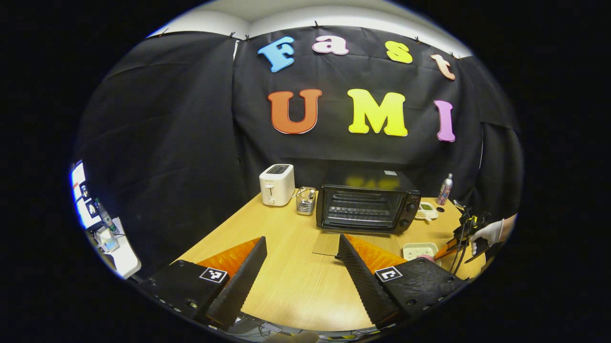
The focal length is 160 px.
closer one? the table @ (287,281) / the spot at (276,240) Answer: the table @ (287,281)
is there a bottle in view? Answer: Yes, toward the right.
The spot at (393,174) is how far from the camera? Round it. Answer: 20 inches
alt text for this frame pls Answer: Fisheye view of a gripper facing a wooden table with kitchen appliances in front of a black curtain.
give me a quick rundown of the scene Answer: A fisheye camera looks past two orange and black gripper fingers at a light wooden table. A white toaster and a dark toaster oven sit toward the back, with some small containers to the right. Behind them hangs a black curtain decorated with colorful letters.
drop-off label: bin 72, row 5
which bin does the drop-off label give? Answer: Bin 72
Determine whether the spot at (351,261) is positioned farther from the camera than the spot at (310,146). Answer: no
Give me the range from the camera to the spot at (290,177). Round it. Answer: 28 inches
